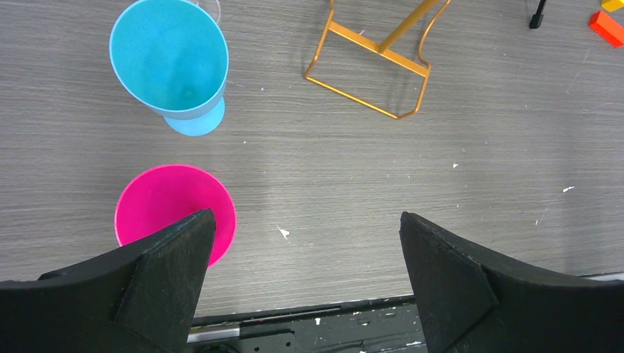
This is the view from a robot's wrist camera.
(1) Looking at this photo, what's the depth of the point at x=483, y=260?
a: 3.4 inches
b: 5.3 inches
Solution: a
(2) Looking at this photo, what's the depth of the point at x=552, y=176?
a: 30.1 inches
b: 21.0 inches
c: 61.4 inches
d: 43.0 inches
Solution: b
(3) Looking at this photo, what's the depth of the point at x=436, y=332?
a: 4.2 inches
b: 2.5 inches
c: 1.5 inches
d: 7.0 inches
Solution: a
